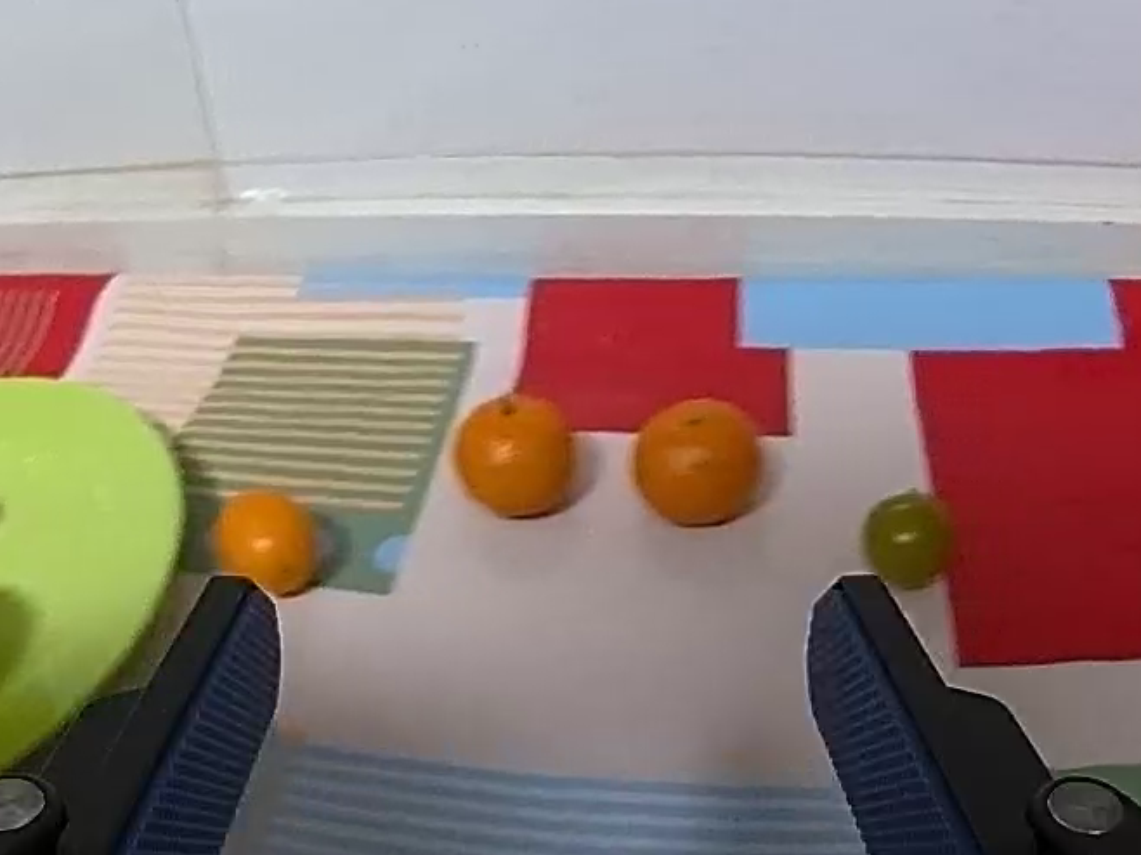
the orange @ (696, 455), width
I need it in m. 0.040
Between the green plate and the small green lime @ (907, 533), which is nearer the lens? small green lime
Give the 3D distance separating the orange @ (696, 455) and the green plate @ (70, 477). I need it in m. 0.227
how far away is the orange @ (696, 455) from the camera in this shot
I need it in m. 0.327
